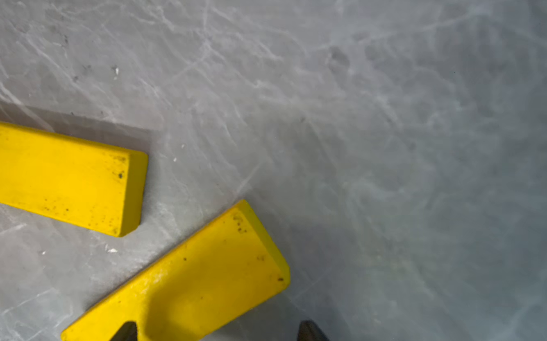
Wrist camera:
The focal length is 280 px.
(1) I'd like the distance from the camera to the point at x=521, y=249. Report lengths in inches.
Solution: I'd estimate 4.1 inches.
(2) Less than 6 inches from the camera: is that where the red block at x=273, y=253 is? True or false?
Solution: This photo doesn't show any red block.
(3) Is there a skewed yellow block in this image? True or false?
Solution: true
